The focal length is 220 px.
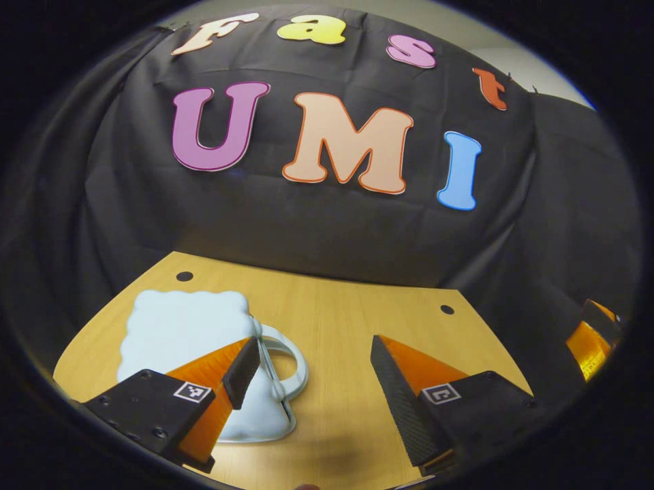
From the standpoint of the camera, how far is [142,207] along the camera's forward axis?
53.0cm

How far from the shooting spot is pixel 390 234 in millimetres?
624

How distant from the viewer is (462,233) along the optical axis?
24.44 inches

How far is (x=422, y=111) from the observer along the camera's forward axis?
0.479 m

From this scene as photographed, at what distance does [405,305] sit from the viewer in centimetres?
60.2

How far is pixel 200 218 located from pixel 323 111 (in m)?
0.488

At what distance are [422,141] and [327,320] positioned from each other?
0.607 meters

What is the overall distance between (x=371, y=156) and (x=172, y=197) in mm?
594

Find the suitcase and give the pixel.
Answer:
(182, 333)

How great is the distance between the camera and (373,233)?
24.40 inches

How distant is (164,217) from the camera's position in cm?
56.1

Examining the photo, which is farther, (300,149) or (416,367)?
(300,149)

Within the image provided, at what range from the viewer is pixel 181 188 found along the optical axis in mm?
519

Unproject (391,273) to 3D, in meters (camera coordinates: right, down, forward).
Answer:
(0.211, 0.106, 0.686)

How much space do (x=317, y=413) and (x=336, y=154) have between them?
24.83 inches

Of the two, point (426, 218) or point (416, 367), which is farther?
point (426, 218)

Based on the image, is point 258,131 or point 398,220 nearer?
point 258,131

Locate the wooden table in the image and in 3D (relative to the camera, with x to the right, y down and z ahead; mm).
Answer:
(360,327), at (82, 226, 493)

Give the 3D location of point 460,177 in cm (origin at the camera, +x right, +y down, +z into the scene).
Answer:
(41.6, -23.8, 55.6)
